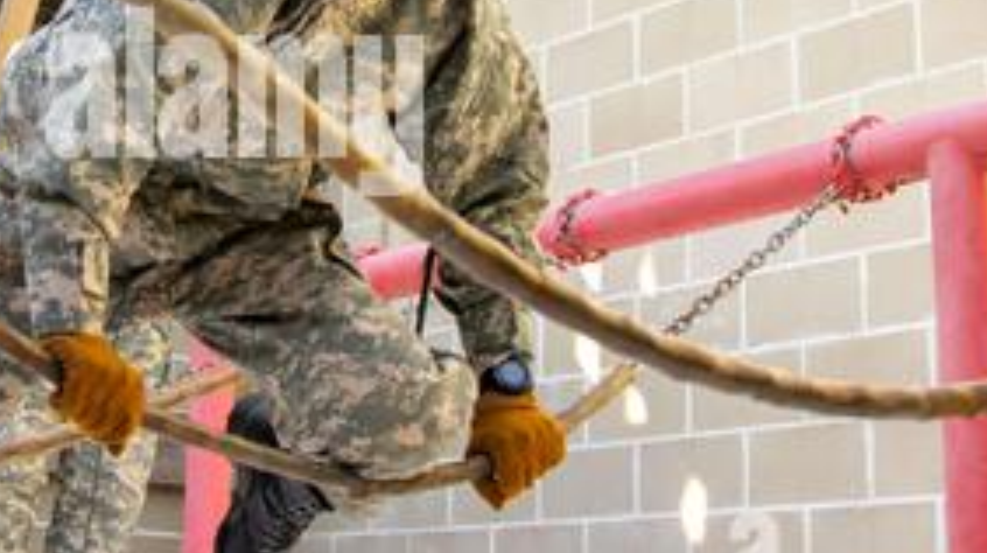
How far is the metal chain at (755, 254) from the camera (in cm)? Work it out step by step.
Opposite edges: (668, 334), (836, 190)
Actual span ≈ 35.9 cm
Span in the image = sqrt((836 - 668)^2 + (334 - 190)^2) = 221 px
Focal length ≈ 1870 px
Depth = focal length * actual span / span in the image = 1870 * 35.9 / 221 = 303.8 cm
